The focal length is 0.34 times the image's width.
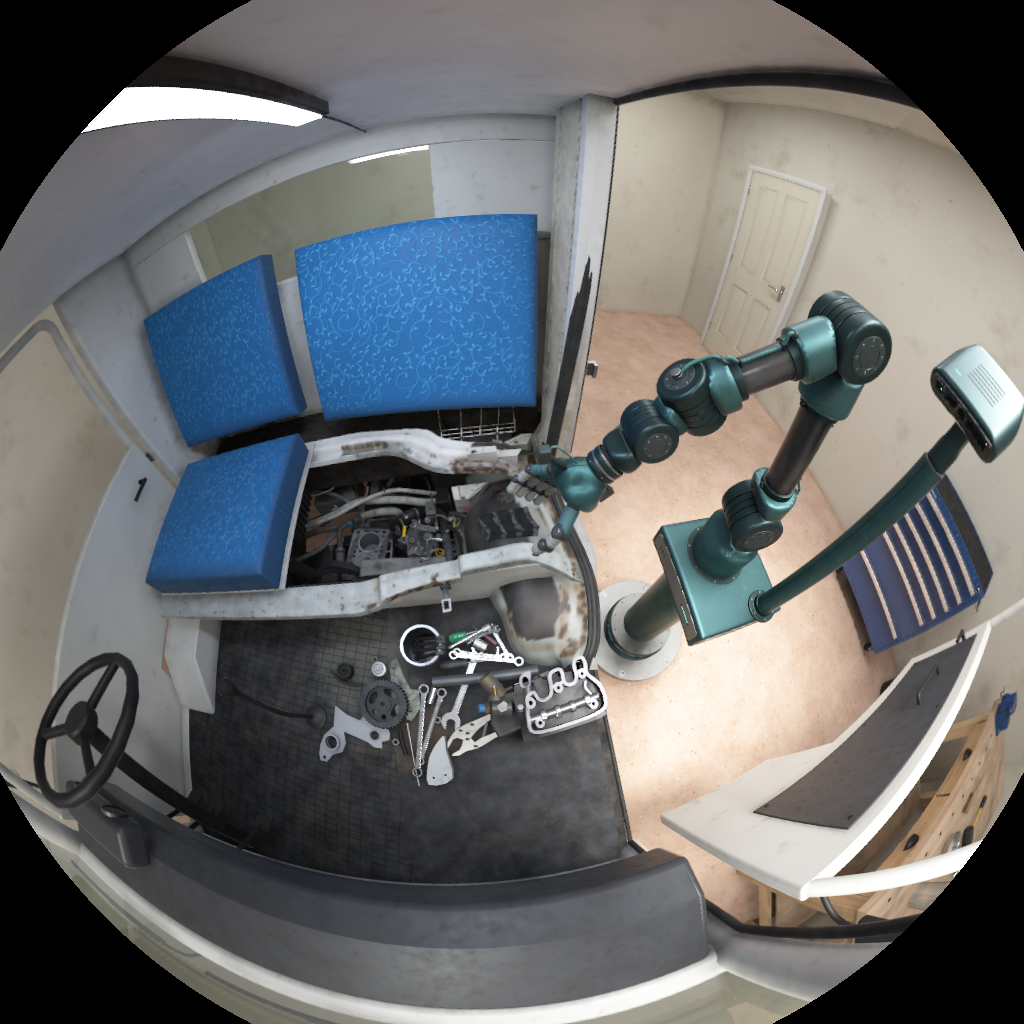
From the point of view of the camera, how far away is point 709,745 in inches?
44.71

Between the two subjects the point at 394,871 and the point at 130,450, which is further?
the point at 130,450

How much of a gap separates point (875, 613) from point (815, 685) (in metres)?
0.596

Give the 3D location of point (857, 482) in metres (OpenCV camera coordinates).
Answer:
(2.471, -0.211, 1.587)

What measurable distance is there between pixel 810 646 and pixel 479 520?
1958mm

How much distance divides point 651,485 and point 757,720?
1.447 m

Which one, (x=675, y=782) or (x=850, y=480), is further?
(x=850, y=480)

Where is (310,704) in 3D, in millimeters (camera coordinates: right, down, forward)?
(-543, 518, 722)

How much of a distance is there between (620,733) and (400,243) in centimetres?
181.6

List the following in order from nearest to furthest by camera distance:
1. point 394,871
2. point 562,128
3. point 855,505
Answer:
1. point 562,128
2. point 394,871
3. point 855,505

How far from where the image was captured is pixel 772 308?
193.0 centimetres

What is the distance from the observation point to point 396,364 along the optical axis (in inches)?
30.79

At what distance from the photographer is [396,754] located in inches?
26.44

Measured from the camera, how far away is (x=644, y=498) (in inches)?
74.14

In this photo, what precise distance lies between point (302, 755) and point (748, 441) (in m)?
3.072

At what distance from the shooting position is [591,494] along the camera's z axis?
0.510m

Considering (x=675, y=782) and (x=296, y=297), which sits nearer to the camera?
(x=296, y=297)

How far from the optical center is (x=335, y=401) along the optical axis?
2.714 feet

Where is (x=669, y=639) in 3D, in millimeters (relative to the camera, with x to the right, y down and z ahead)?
(718, 581, 1394)

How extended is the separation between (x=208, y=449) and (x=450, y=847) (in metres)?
1.543

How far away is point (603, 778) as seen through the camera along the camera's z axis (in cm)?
64.1

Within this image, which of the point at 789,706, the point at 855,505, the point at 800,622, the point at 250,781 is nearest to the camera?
the point at 250,781

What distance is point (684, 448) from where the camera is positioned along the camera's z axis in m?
2.116
